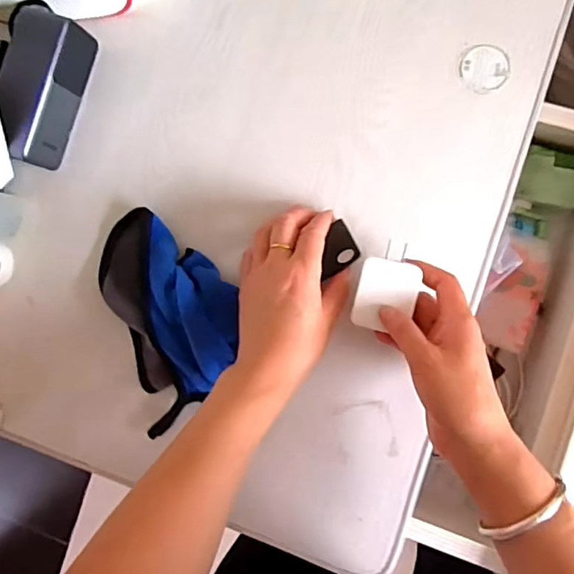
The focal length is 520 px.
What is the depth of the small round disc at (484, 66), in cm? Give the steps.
Endpoints: (458, 69), (510, 69)
Physical size ~ 4.5 cm
Size in the image = 510 - 458 = 52 px
Distance from the camera = focal length * physical size / size in the image = 520 * 4.5 / 52 = 45.0 cm
